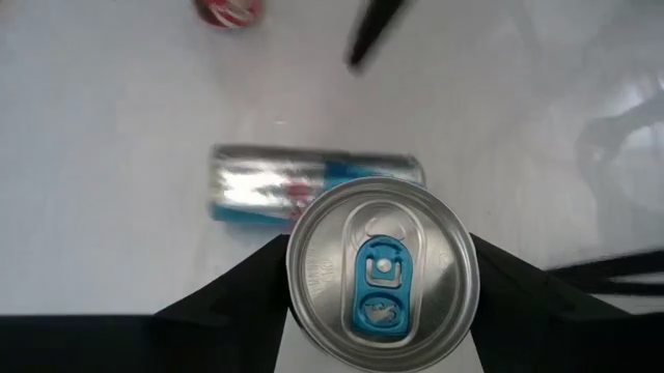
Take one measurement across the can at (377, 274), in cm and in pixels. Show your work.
True span ≈ 4.7 cm
Edges: (287, 274), (478, 274)
Span in pixels = 478 − 287 = 191 px
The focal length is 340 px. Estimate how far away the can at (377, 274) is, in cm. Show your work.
Depth = focal length × true span / span in pixels = 340 × 4.7 / 191 = 8.4 cm
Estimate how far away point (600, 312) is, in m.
0.058
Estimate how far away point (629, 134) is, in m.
0.319
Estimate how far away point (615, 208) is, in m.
0.285
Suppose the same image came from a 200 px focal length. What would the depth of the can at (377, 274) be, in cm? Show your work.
Depth = focal length × true span / span in pixels = 200 × 4.7 / 191 = 4.9 cm
